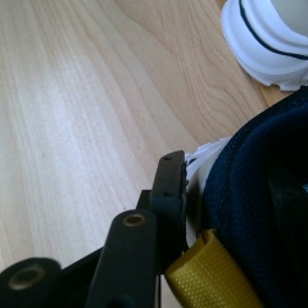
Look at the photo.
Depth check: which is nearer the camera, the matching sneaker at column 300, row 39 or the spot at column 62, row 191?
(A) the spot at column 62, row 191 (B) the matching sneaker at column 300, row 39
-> (B)
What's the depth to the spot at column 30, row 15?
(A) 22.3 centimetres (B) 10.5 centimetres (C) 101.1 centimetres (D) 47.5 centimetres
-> (A)
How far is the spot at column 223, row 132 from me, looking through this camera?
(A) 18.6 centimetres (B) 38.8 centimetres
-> (A)
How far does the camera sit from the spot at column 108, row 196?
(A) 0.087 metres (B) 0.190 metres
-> (B)
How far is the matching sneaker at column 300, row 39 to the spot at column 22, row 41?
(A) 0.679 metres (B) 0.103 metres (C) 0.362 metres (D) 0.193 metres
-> (D)
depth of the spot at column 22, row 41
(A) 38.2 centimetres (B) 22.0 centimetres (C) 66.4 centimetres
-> (B)
